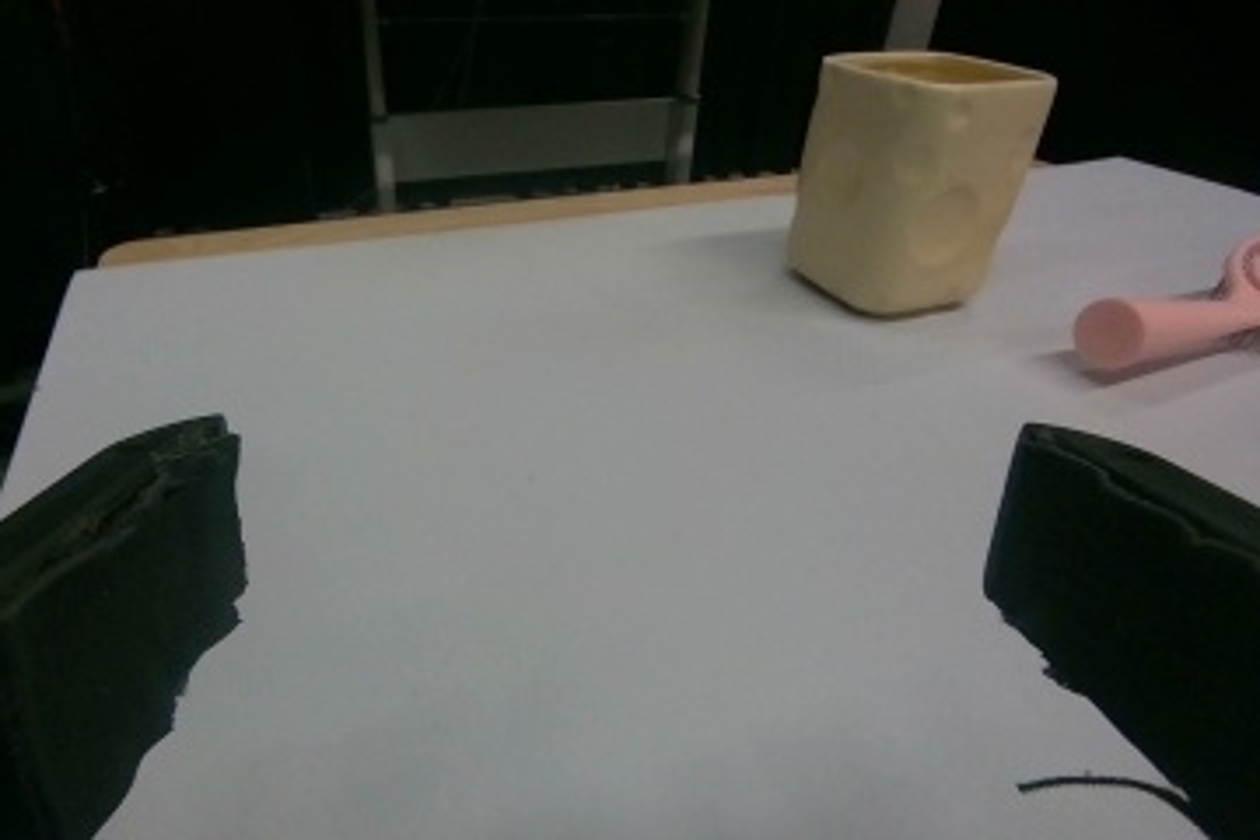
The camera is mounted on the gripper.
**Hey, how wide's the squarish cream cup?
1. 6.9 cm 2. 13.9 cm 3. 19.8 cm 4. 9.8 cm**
4. 9.8 cm

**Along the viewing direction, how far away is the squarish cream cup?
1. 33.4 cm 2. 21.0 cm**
1. 33.4 cm

